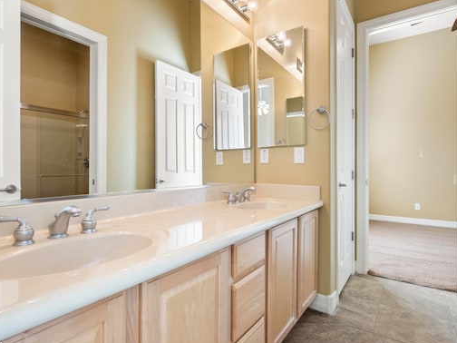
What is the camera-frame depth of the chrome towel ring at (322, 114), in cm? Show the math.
Opposite edges: (320, 105), (320, 130)
Real span across the line of sight ~ 17.6 cm
Apparent span = 130 - 105 = 25 px
Focal length ~ 270 px
Depth = focal length * real span / apparent span = 270 * 17.6 / 25 = 190.1 cm
